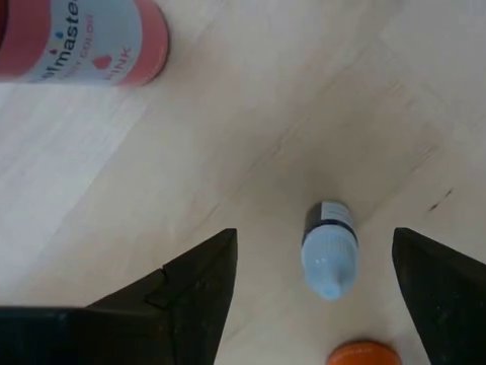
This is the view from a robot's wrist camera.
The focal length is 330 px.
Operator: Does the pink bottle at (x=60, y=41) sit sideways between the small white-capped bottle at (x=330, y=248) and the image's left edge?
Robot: Yes
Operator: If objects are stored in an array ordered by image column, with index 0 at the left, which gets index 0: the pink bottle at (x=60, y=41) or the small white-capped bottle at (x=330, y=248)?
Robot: The pink bottle
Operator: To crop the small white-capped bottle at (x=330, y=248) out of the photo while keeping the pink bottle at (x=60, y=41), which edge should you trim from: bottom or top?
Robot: Bottom
